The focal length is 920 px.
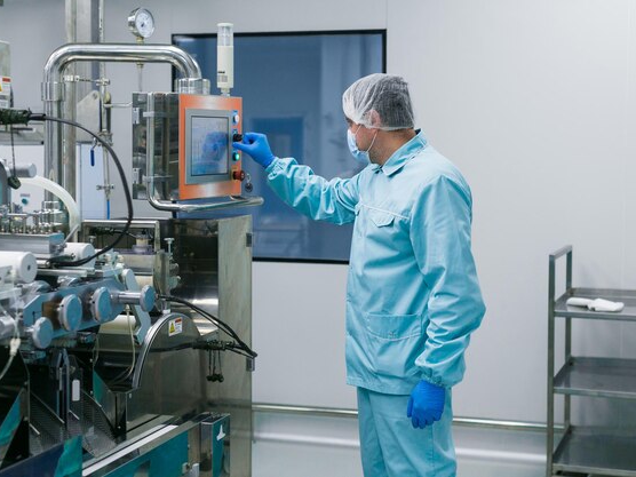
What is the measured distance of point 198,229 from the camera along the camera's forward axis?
314 centimetres

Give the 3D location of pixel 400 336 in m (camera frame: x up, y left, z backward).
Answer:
(-0.25, -0.21, -2.32)

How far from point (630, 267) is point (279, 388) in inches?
63.2

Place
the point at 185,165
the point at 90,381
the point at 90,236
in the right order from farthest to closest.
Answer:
the point at 90,236 > the point at 185,165 > the point at 90,381

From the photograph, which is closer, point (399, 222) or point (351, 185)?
point (399, 222)

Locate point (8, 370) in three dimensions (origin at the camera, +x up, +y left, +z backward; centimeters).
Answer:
(-23, 55, -164)

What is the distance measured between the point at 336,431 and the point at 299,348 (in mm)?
407

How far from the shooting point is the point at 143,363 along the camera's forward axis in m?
2.16

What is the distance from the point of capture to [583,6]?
3659 mm

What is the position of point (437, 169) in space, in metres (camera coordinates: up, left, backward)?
(0.17, -0.30, -2.29)

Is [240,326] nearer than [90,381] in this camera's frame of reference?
No

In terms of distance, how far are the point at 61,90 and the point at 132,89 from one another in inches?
59.6

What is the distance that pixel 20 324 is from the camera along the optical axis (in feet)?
5.24

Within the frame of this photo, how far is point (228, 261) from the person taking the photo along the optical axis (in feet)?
10.5

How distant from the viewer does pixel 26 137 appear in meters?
4.00

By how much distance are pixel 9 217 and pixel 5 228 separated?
0.04 metres

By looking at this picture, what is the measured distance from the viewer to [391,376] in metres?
2.32

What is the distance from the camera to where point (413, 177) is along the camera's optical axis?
2346 mm

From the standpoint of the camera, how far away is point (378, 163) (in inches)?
98.4

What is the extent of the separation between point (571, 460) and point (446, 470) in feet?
4.26

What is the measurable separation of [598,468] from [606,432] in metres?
0.44

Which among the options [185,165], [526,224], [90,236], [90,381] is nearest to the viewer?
[90,381]

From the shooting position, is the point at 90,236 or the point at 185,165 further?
the point at 90,236
